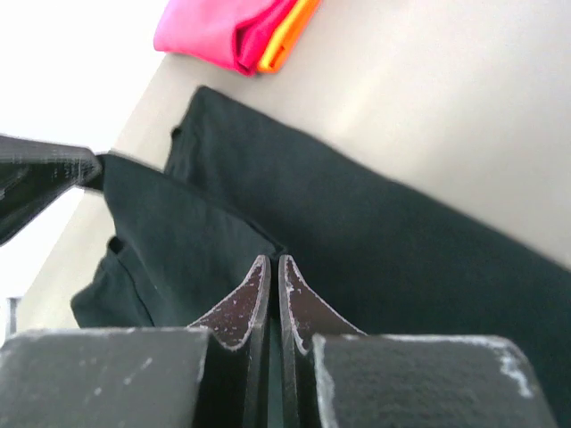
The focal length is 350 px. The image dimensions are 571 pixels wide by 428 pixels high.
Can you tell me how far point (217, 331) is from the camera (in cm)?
7.5

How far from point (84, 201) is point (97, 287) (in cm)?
20.2

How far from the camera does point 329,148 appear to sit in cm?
22.1

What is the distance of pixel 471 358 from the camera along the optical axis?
0.107ft

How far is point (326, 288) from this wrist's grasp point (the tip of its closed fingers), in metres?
0.052

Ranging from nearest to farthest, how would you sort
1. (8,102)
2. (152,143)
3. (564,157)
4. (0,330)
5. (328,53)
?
(564,157), (328,53), (152,143), (8,102), (0,330)

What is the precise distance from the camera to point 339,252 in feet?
0.630

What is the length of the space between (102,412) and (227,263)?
0.203 metres

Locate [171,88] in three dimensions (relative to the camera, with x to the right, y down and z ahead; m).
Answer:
(-0.135, -0.152, 0.412)

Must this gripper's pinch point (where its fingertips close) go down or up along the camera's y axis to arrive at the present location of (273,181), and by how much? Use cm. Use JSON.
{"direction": "up", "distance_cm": 4.5}

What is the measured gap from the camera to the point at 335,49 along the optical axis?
0.254 metres

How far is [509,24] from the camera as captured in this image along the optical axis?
0.582 ft

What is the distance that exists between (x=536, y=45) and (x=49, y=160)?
258 millimetres

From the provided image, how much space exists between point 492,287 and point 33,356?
0.507 feet

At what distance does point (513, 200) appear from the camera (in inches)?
5.96

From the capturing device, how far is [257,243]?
0.219 meters

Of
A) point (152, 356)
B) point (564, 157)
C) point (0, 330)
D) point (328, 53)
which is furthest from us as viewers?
point (0, 330)

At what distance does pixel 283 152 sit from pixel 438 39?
0.116m

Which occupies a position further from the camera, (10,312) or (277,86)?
(10,312)

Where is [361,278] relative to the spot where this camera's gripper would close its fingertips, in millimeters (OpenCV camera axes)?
(43, 11, 30)

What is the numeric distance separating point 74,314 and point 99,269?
4.8 cm

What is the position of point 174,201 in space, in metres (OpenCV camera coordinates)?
(-0.082, -0.011, 0.258)

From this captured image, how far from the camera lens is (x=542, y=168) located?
14.8cm

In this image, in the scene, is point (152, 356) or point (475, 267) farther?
point (475, 267)

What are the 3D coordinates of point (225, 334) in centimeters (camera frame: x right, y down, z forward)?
(-1.2, 2.4, 7.2)

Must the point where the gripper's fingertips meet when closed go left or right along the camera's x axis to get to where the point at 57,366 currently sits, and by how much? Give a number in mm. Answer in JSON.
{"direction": "left", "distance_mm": 17}

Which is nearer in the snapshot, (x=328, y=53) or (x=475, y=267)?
(x=475, y=267)
